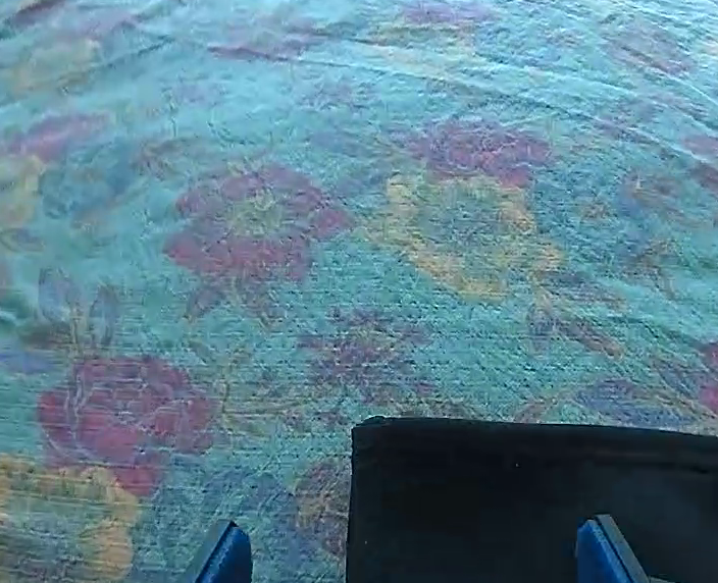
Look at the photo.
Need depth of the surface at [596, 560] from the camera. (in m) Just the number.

0.100

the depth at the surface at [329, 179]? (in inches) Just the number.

11.2

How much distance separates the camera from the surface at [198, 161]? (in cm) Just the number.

30.0

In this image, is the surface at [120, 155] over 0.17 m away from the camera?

yes

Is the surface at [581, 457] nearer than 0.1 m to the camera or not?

no

